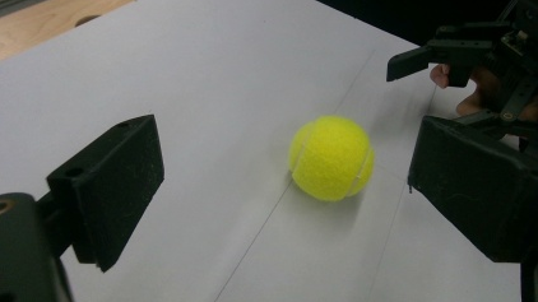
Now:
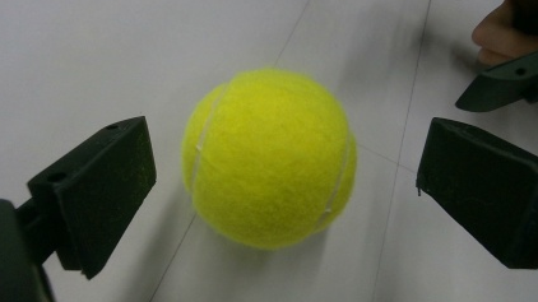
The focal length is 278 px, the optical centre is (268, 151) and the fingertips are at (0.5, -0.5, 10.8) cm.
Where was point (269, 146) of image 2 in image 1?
[334, 143]
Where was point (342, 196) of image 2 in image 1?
[366, 172]
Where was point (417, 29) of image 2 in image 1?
[424, 104]
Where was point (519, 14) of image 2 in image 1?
[483, 99]
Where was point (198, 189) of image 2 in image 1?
[301, 162]
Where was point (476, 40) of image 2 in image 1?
[458, 111]
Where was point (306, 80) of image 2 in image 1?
[351, 121]
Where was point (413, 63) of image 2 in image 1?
[420, 123]
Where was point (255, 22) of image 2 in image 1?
[319, 94]
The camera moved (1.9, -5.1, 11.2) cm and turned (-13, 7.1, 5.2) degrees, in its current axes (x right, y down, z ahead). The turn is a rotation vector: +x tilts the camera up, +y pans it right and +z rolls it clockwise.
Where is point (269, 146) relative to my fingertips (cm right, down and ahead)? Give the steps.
Match in image 1: (334, 143)
Lens distortion: small
Corrected for the turn = (334, 143) rotated by (13, -7.1, -5.2) degrees = (296, 75)
Parallax in y = 75 - 146 = -71 px
Pixels from centre = 75 - 151 = -76 px
Depth = (focal length * move down - pixels from centre * move ahead) / parallax = (278 * (-5.1) - (-76) * 11.2) / (-71) = (-1417.8 - (-851.2)) / (-71) = -566.6 / (-71) = 8.0 cm
Right of the camera = (x - centre x) * depth / focal length = (269 - 268) * 8.0 / 278 = 0.0 cm
Down from the camera = (y - centre y) * depth / focal length = (146 - 151) * 8.0 / 278 = -0.1 cm
From the fingertips = (right, down, depth) - fingertips = (0.0, -0.1, 8.0) - (0.5, -0.5, 10.8) = (-0.5, 0.4, -2.8) cm
Between the fingers? maybe
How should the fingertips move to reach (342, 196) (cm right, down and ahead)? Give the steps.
Match in image 1: (366, 172)
Lens distortion: small
Corrected for the turn = (366, 172) rotated by (13, -7.1, -5.2) degrees = (328, 102)
Parallax in y = 102 - 196 = -94 px
Pixels from centre = 102 - 151 = -49 px
Depth = (focal length * move down - pixels from centre * move ahead) / parallax = (278 * (-5.1) - (-49) * 11.2) / (-94) = (-1417.8 - (-548.8)) / (-94) = -869 / (-94) = 9.2 cm
Right of the camera = (x - centre x) * depth / focal length = (342 - 268) * 9.2 / 278 = 2.4 cm
Down from the camera = (y - centre y) * depth / focal length = (196 - 151) * 9.2 / 278 = 1.5 cm
From the fingertips = (right, down, depth) - fingertips = (2.4, 1.5, 9.2) - (0.5, -0.5, 10.8) = (1.9, 2.0, -1.6) cm
Between the fingers? maybe
